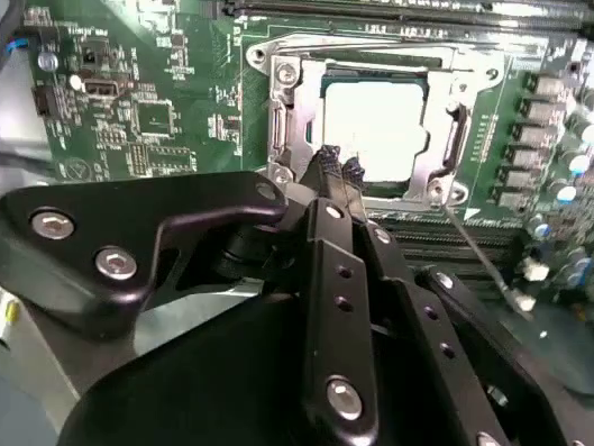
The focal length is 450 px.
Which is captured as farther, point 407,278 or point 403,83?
point 403,83

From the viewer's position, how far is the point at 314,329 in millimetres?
73

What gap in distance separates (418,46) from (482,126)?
0.151 ft

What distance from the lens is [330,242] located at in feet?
0.34

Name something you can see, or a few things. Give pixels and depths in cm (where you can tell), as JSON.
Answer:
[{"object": "cover", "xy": [285, 124], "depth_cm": 18.7}, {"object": "free wire lever", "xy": [487, 263]}]

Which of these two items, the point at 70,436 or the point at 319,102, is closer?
the point at 70,436

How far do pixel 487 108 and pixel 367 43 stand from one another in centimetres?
5.9

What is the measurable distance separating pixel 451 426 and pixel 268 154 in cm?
14.9

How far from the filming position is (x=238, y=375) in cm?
6.8

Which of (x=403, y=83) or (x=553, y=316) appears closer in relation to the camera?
(x=403, y=83)

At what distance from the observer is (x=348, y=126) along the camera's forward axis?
0.18 metres

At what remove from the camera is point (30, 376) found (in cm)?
7.0

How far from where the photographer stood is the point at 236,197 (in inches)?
4.06

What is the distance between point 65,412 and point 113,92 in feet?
0.51

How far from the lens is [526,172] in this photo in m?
0.20

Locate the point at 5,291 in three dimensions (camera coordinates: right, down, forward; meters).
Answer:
(-0.046, 0.011, 0.070)

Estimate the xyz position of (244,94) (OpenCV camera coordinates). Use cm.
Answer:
(-2.2, -5.4, 18.7)

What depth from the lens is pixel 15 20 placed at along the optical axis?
6.68 inches
